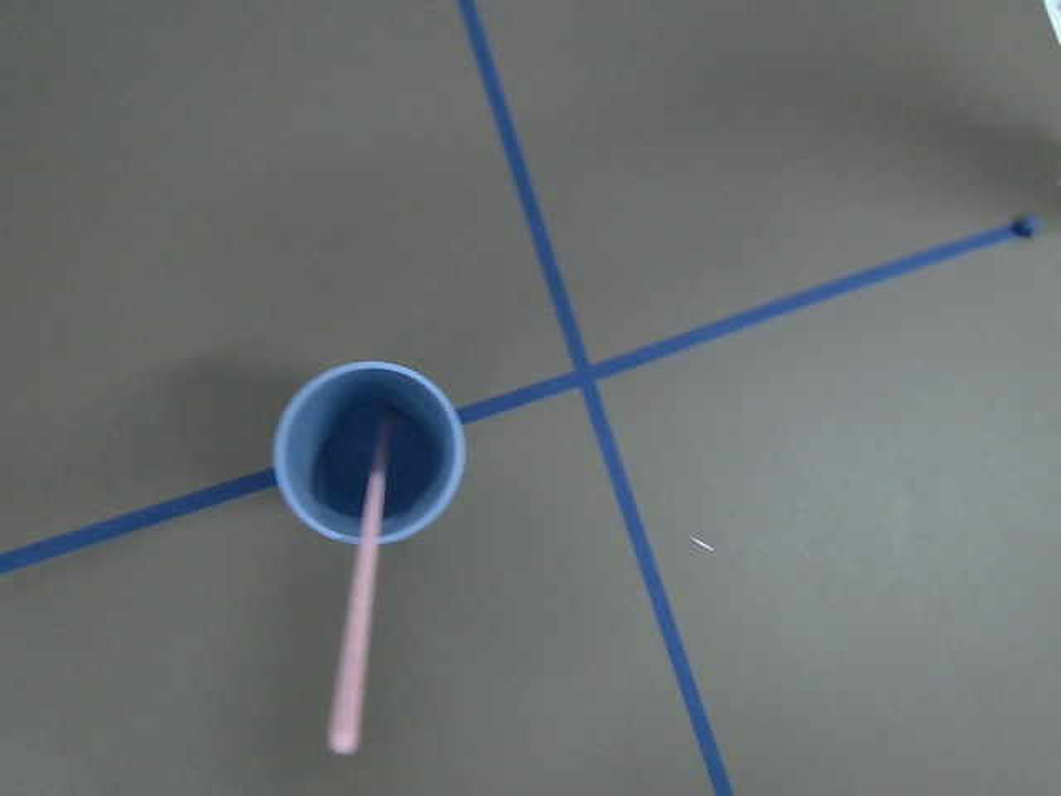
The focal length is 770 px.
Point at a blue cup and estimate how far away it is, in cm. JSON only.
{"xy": [319, 463], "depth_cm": 41.0}
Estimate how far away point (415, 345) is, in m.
0.439
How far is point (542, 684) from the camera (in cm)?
43.8
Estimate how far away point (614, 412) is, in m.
0.457
